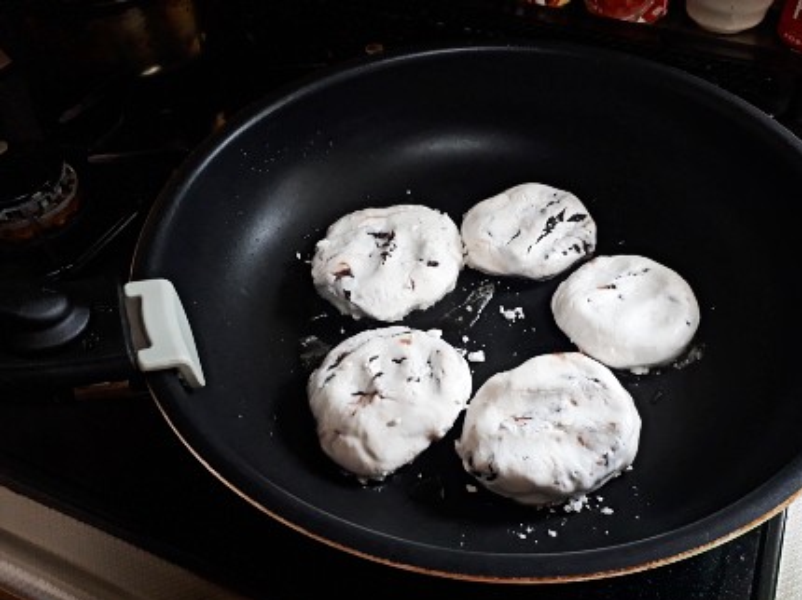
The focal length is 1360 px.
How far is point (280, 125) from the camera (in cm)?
57.7
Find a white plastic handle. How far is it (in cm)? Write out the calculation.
Pixel: (161, 330)
Edges: (137, 282), (191, 386)
Size in pixels = √((191 - 137)² + (386 - 282)²) = 117 px
Physical size ≈ 4.2 cm
Distance = focal length × physical size / size in pixels = 1360 × 4.2 / 117 = 48.8 cm
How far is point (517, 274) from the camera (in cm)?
56.6
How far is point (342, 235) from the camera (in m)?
0.571
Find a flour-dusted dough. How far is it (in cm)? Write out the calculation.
Pixel: (549, 429)
Edges: (457, 451), (635, 409)
Size in pixels = √((635 - 457)² + (451 - 409)²) = 183 px
Physical size ≈ 6.7 cm
Distance = focal length × physical size / size in pixels = 1360 × 6.7 / 183 = 49.8 cm
